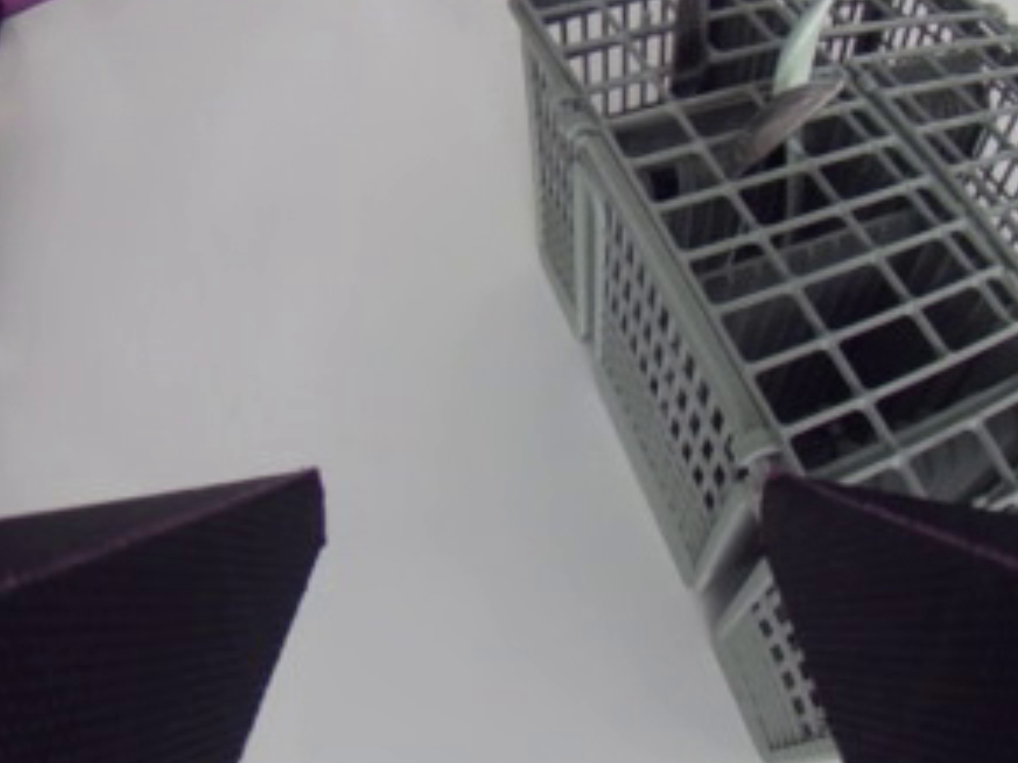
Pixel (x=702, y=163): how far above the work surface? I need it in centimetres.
12.0 centimetres

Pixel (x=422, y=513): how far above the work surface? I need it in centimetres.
0.0 centimetres

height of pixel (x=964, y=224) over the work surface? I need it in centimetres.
12.2 centimetres

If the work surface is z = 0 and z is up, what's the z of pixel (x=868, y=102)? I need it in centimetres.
12.1 centimetres

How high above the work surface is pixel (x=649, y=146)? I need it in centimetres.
11.8 centimetres

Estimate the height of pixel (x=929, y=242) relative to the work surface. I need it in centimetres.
12.1 centimetres

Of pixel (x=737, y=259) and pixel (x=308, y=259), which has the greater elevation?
pixel (x=737, y=259)

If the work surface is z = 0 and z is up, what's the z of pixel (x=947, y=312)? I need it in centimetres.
11.9 centimetres

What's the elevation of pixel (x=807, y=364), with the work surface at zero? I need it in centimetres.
11.8 centimetres

